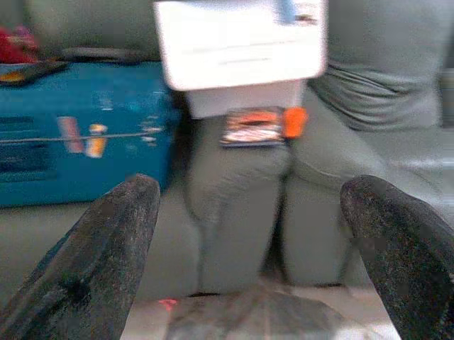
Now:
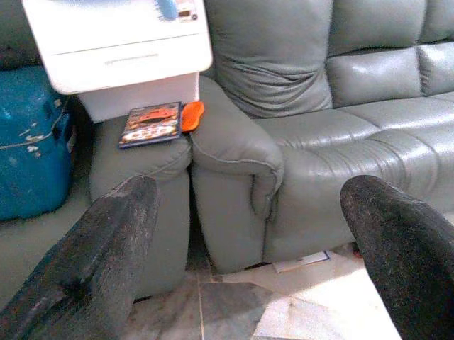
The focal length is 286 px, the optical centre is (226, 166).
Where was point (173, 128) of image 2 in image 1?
[275, 133]
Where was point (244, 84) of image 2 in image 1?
[342, 92]
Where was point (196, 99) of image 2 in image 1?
[298, 105]
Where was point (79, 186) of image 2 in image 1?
[176, 179]
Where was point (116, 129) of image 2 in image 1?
[216, 128]
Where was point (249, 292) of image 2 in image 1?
[318, 312]
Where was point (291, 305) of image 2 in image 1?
[366, 338]
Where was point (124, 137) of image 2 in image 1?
[226, 137]
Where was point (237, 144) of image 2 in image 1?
[340, 159]
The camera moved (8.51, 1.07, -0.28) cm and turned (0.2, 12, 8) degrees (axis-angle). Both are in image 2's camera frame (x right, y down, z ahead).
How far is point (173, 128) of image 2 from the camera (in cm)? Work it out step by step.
Same point in image 1: (275, 133)
Lens distortion: small
With the camera's turn undone = (275, 133) rotated by (-0.2, -12, -8) degrees = (210, 132)
Disparity in x = 210 − 173 = 37 px
Pixels from centre = 210 − 226 = -16 px
Depth = (focal length × move right − pixels from centre × move ahead) ÷ disparity = (286 × 8.51 − (-16) × (-0.28)) ÷ 37 = (2433.86 − 4.48) ÷ 37 = 2429.38 ÷ 37 = 65.7 cm
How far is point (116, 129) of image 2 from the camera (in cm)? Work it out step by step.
Same point in image 1: (216, 128)
Lens distortion: small
With the camera's turn undone = (216, 128) rotated by (-0.2, -12, -8) degrees = (150, 134)
Disparity in x = 150 − 116 = 34 px
Pixels from centre = 150 − 226 = -76 px
Depth = (focal length × move right − pixels from centre × move ahead) ÷ disparity = (286 × 8.51 − (-76) × (-0.28)) ÷ 34 = (2433.86 − 21.28) ÷ 34 = 2412.58 ÷ 34 = 71.0 cm
